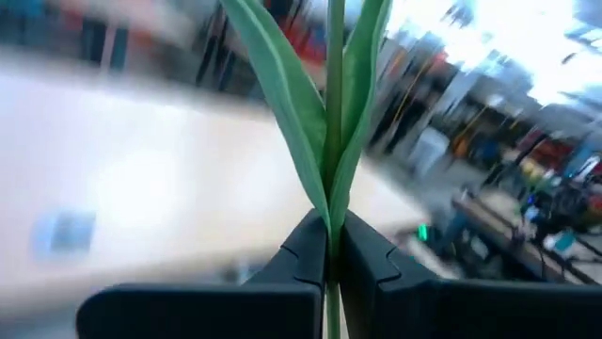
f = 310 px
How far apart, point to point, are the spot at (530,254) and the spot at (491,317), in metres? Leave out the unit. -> 1.75
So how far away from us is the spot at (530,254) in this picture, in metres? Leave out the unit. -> 1.40
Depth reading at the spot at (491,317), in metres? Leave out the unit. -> 0.04
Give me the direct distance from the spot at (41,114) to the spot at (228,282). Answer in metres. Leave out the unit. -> 0.64
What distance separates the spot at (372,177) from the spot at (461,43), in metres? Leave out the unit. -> 4.23
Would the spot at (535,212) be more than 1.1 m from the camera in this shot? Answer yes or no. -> Yes.
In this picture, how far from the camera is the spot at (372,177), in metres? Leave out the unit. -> 1.33
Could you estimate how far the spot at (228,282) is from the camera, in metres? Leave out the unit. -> 0.52
